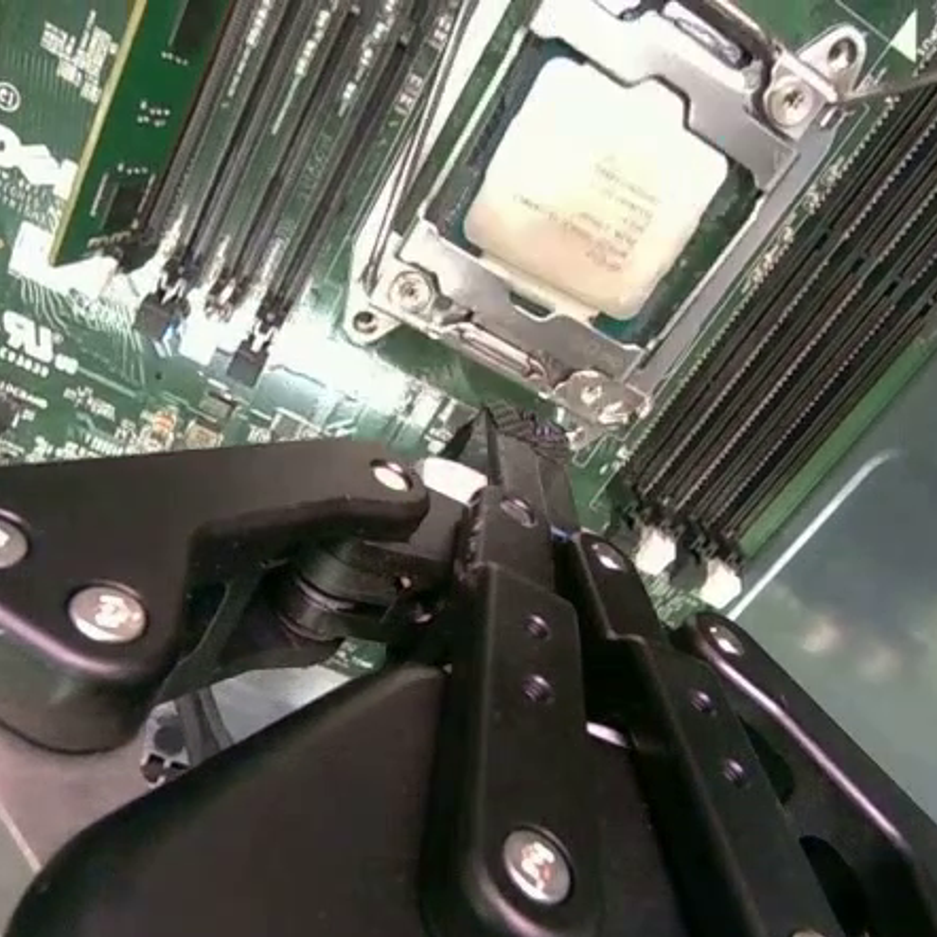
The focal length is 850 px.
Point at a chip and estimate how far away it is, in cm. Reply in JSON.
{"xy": [596, 191], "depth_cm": 16.7}
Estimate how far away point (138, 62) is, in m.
0.13
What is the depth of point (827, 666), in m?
0.19
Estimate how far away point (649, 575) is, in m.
0.22
